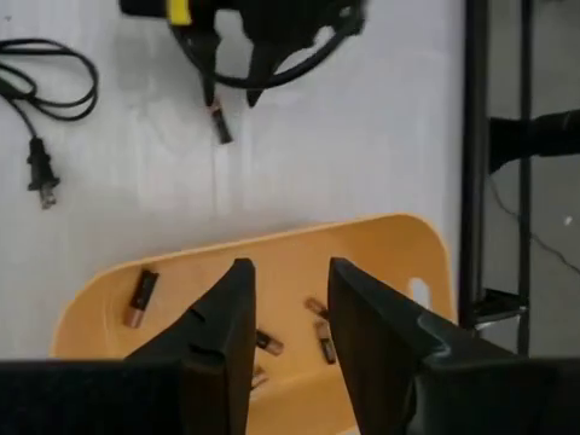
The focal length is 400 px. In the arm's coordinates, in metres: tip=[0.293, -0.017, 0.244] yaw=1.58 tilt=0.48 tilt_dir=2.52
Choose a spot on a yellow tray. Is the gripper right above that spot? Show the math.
Yellow tray: pixel (404, 261)
Where the gripper would land: (185, 245)
Error right in the picture ~ 0.177 m
Error up in the picture ~ -0.013 m
Picture right, in the arm's axes = (cos(yaw), sin(yaw)) = (cos(1.58), sin(1.58)) = (-0.009, 1.000)
Picture up, in the arm's axes = (-sin(yaw), cos(yaw)) = (-1.000, -0.009)
Move = error right * picture right + error up * picture up = 0.177 * (-0.009, 1.000) + (-0.013) * (-1.000, -0.009) = (0.011, 0.177) m
New position = tip + move = (0.293, -0.017) + (0.011, 0.177) = (0.304, 0.160) m
Length of the move = sqrt(0.011**2 + 0.177**2) = 0.177 m
Lined up (within 0.02 m)? 0.177 >= 0.02, so no
